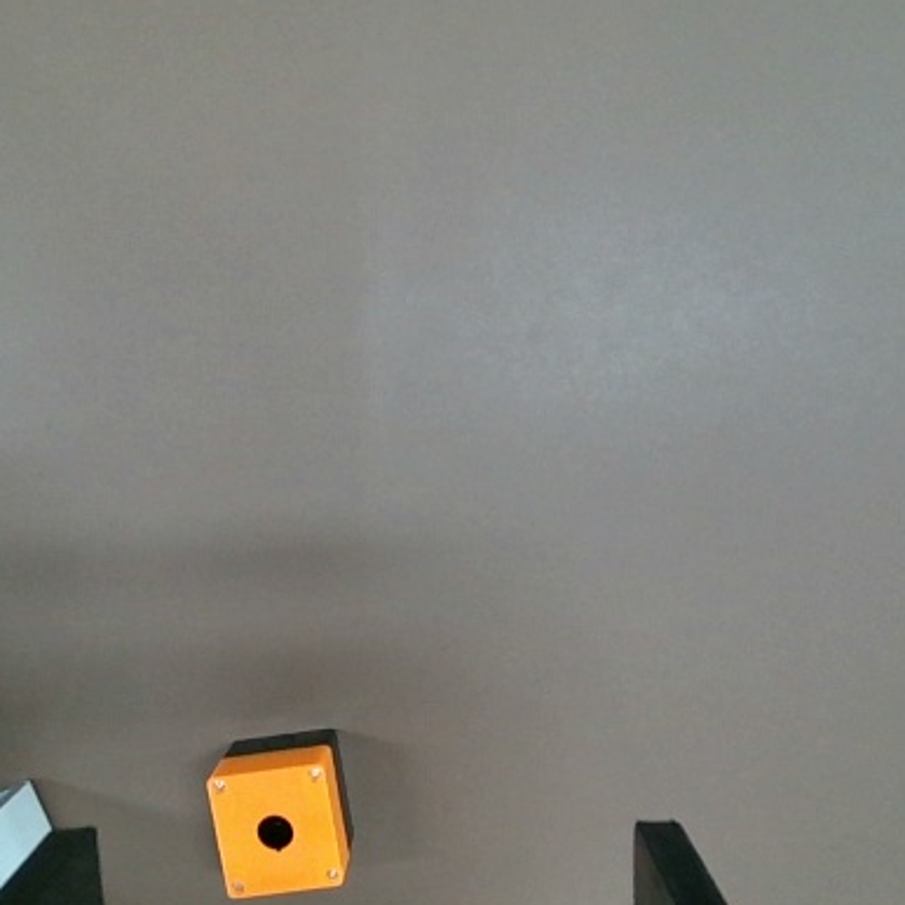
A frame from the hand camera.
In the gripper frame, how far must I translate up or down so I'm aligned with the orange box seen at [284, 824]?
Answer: down 7.1in
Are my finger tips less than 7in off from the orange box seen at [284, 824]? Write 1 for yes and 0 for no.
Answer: 0
